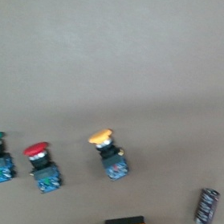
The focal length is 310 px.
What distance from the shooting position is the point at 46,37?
50.6cm

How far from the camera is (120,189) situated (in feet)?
1.770

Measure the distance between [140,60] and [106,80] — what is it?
0.209 feet

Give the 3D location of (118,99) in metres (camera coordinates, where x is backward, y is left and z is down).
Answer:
(-0.517, -0.011, -0.019)

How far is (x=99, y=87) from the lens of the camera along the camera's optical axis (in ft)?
1.689

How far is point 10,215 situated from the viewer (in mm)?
551

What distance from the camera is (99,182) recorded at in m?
0.539

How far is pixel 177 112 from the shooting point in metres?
0.518

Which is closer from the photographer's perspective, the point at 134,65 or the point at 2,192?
the point at 134,65

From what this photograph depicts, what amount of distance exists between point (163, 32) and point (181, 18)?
3.7cm

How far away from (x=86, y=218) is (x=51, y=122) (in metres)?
0.180

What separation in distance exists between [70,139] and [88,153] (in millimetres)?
36

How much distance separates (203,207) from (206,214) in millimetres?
13

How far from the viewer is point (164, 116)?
0.519m

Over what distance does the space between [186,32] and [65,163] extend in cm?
29.6

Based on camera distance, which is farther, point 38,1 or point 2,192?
point 2,192

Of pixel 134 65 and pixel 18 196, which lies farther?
pixel 18 196

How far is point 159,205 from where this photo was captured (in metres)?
0.542

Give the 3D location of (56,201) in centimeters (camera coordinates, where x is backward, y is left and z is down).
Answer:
(-54.5, 9.6, 15.7)

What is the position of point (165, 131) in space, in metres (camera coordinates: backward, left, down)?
(-0.523, -0.092, 0.033)

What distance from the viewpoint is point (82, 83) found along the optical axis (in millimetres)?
515
